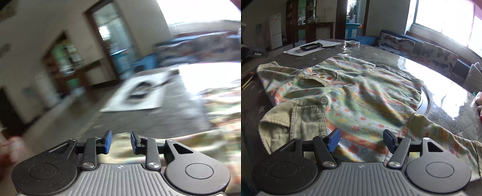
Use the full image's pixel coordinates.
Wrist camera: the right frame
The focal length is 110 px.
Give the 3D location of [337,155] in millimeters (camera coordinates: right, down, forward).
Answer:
(-32, 66, 133)

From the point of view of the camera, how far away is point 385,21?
1617mm

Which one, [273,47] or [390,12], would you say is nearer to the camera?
[390,12]

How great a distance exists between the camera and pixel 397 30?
5.304 ft

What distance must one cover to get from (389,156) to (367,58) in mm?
400

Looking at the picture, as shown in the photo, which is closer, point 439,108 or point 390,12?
point 439,108

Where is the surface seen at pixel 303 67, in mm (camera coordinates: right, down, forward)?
(-195, -125, 329)

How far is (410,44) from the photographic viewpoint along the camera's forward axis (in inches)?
57.92

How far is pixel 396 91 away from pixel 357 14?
440.5 centimetres

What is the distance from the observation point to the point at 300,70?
0.900ft

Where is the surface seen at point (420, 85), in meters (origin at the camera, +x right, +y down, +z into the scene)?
(0.179, -0.057, 0.302)

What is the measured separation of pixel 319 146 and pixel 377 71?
30.8cm

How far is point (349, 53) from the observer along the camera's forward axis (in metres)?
0.462

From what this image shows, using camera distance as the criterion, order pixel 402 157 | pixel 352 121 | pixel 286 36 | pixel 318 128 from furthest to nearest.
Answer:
pixel 286 36
pixel 352 121
pixel 318 128
pixel 402 157

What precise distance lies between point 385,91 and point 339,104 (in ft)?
0.396

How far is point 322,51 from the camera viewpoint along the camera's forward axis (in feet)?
1.518

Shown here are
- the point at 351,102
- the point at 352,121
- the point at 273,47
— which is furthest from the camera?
the point at 273,47

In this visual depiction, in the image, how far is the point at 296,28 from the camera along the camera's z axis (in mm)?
1941

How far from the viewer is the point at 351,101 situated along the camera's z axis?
222 mm

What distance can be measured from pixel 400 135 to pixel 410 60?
0.471m

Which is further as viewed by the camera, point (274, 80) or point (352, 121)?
point (274, 80)

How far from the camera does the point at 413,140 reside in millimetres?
166

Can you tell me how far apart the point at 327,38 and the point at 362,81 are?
287.8 centimetres
